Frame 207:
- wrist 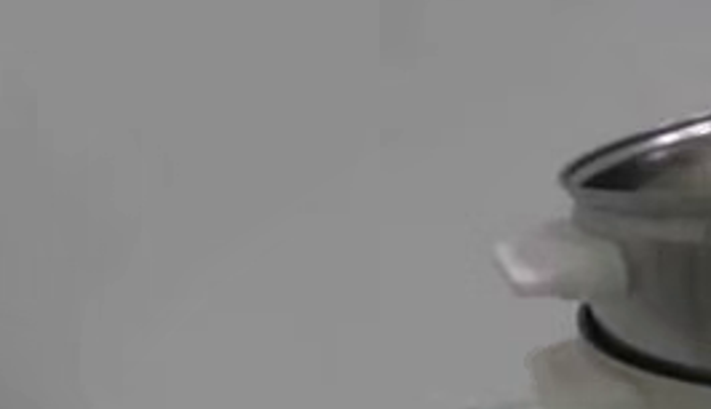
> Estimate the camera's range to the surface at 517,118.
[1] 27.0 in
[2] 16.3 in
[1]
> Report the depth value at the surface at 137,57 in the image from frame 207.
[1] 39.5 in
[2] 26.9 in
[2]
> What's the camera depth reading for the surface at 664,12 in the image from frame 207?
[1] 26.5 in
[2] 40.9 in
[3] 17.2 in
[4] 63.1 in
[1]
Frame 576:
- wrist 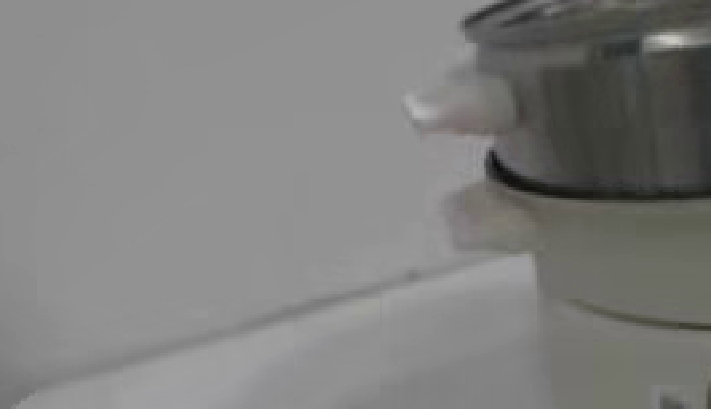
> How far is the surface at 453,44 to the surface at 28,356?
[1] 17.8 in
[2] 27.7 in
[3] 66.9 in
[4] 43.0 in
[1]
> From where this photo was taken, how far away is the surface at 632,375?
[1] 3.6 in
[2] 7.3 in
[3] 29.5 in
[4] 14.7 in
[4]
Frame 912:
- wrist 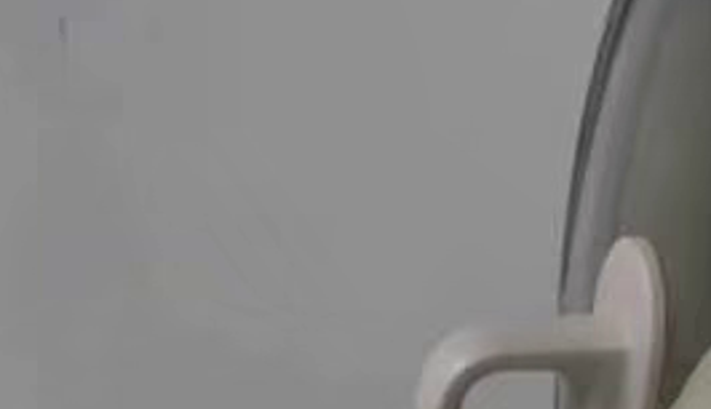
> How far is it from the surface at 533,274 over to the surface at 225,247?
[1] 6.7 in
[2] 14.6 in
[1]
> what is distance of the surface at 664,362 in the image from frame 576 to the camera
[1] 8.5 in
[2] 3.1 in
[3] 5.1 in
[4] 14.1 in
[4]
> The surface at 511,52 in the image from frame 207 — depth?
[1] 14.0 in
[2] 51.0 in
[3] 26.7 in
[3]
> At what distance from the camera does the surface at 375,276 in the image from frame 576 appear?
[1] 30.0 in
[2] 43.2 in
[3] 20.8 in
[1]
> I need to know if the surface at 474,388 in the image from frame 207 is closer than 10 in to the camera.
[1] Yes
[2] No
[2]
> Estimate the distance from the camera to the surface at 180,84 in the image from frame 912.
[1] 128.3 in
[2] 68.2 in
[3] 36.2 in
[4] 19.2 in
[4]
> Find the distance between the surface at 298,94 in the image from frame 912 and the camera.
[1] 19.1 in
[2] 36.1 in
[1]
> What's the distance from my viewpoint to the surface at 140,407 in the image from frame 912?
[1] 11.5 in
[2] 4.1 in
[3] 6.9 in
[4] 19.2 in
[4]
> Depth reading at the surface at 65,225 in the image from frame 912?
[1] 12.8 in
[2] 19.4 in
[2]
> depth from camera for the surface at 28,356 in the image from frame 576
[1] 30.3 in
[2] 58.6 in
[1]
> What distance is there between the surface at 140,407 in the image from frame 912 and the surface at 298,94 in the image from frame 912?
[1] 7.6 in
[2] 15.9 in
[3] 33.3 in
[1]
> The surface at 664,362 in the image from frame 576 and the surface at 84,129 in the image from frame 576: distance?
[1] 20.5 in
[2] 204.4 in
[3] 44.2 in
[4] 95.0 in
[1]
